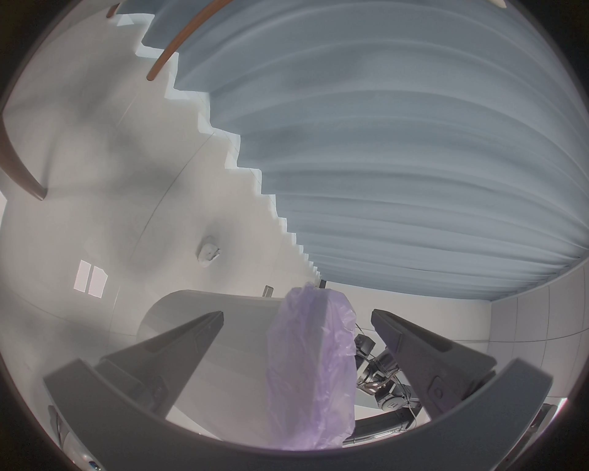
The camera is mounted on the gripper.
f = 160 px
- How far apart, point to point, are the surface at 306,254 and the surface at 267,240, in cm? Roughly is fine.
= 68
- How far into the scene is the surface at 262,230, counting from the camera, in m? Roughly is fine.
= 0.85
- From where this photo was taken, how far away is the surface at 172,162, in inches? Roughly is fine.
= 15
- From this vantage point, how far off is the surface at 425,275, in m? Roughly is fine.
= 1.12
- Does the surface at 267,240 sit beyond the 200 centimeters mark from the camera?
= no
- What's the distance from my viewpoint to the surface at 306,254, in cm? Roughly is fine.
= 150
